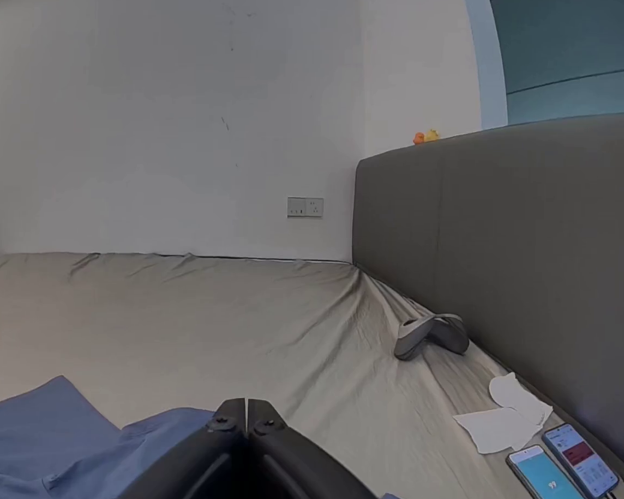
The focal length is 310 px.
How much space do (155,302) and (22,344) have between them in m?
0.392

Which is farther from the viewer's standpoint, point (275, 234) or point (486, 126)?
point (275, 234)

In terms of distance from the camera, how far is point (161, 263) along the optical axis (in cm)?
119.6

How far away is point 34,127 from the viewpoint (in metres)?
1.078

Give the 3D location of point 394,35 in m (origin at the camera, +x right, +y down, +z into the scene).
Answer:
(0.385, -0.889, 1.095)

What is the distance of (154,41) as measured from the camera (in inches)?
46.20

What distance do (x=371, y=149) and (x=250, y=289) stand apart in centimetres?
89.9

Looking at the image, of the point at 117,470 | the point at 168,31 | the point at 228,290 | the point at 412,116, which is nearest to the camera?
the point at 117,470

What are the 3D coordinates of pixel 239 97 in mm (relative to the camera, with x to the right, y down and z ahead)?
(-312, -727, 1329)

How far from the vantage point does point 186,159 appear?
1323 millimetres

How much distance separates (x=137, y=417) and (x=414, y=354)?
1.765ft

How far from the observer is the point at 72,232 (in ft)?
4.046

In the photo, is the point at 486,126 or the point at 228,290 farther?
the point at 228,290

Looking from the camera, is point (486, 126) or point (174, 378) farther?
point (486, 126)

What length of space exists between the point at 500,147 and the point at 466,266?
28.6 cm

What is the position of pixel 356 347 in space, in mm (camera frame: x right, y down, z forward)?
(100, 208, 642)

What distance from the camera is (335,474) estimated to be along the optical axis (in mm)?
62

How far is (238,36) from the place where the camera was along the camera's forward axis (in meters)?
1.269

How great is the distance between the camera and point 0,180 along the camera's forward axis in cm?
106.3

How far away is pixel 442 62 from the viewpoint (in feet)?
2.746

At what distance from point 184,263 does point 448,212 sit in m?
1.023

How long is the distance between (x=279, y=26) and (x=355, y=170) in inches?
32.67

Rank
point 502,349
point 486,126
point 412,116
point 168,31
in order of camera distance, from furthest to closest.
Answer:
point 168,31
point 412,116
point 486,126
point 502,349
